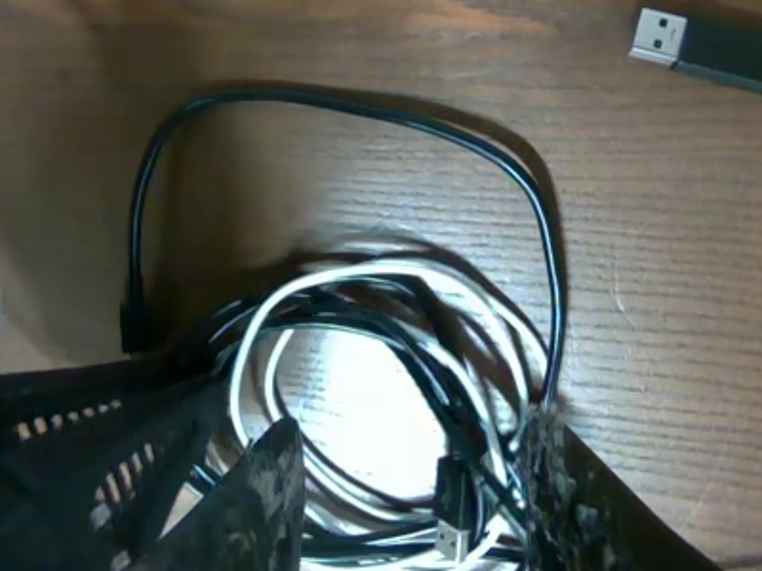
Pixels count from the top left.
1. How far must I push the gripper forward so the fingertips line up with the black-bodied USB plug seen at (663, 33) in cm? Number only.
10.7
2. Which horizontal and vertical shift centers the end effector on the black-bodied USB plug seen at (663, 33) in cm?
right 7.1 and up 5.7
